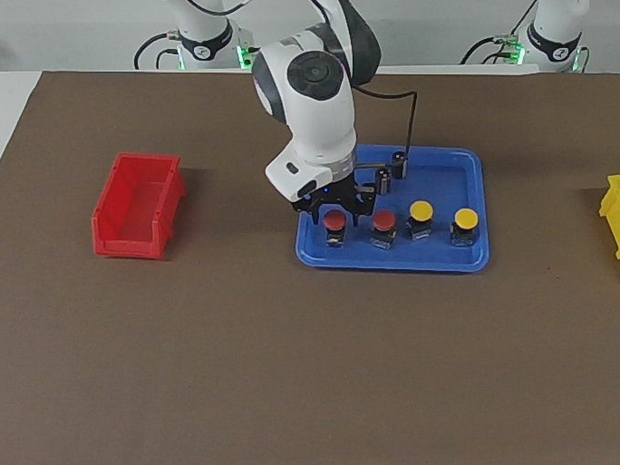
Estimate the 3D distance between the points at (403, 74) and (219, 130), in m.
0.418
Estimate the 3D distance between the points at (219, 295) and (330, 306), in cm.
18.7
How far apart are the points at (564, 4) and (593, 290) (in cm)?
62.6
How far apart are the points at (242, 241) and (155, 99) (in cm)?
41.4
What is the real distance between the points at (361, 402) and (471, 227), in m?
0.339
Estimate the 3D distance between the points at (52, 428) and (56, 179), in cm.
46.5
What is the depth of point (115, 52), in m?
1.945
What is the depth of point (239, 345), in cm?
88.5
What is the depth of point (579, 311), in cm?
92.9
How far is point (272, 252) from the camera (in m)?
0.981
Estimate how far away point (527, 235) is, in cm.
101.4
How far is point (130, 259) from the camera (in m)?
0.964
